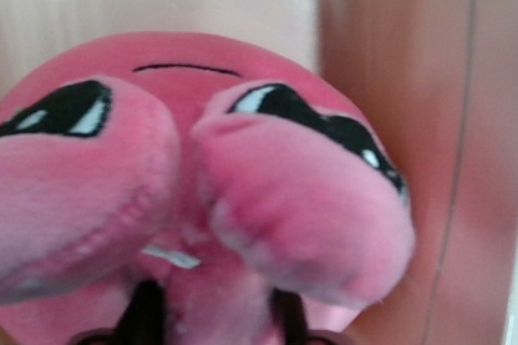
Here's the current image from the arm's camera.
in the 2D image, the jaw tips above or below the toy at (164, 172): Below.
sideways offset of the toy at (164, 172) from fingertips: Left: 0.012 m.
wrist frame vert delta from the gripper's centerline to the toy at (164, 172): Up: 0.055 m.
